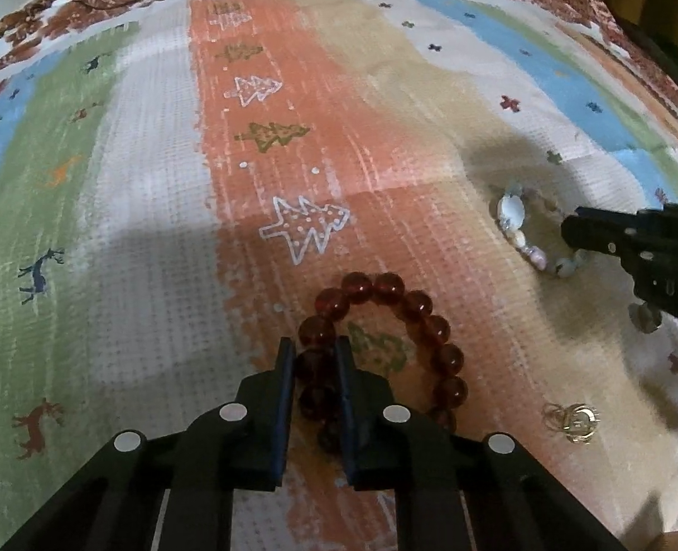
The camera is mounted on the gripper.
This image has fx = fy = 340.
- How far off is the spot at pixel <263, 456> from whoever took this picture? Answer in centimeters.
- About 7 cm.
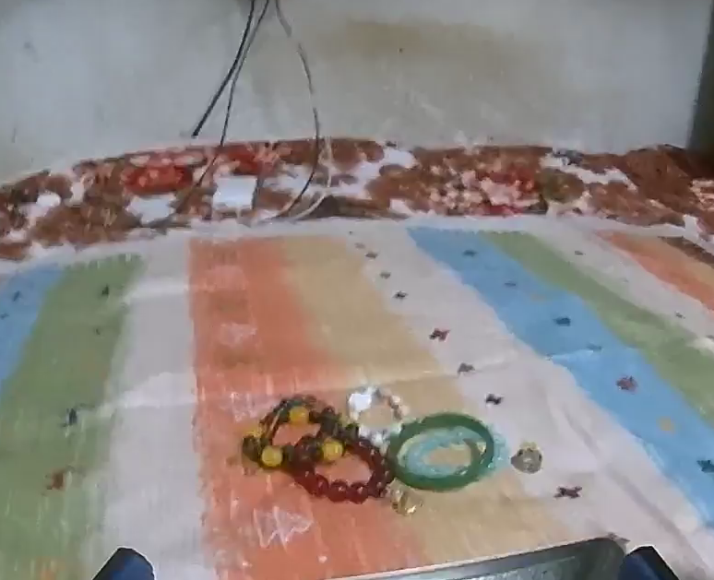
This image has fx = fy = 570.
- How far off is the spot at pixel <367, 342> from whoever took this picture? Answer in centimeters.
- About 53 cm.
